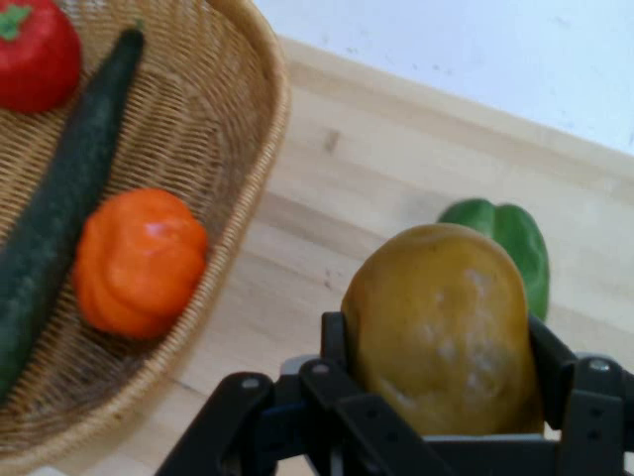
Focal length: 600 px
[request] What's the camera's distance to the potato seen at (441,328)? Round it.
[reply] 15 centimeters
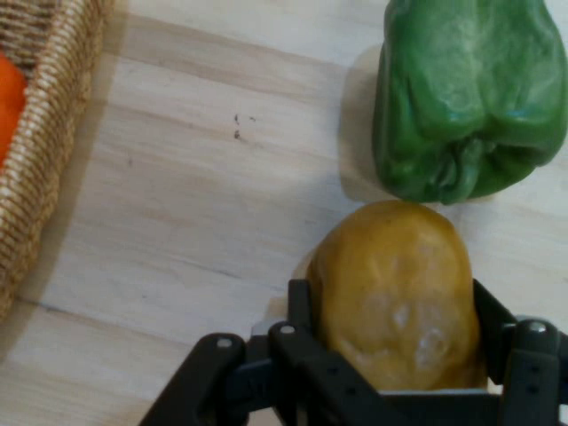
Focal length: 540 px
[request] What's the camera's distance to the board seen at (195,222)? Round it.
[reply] 23 centimeters
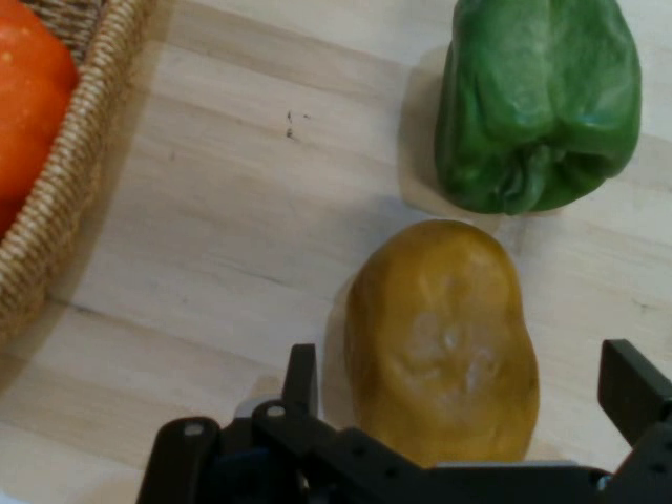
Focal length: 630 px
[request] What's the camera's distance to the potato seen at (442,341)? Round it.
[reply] 19 centimeters
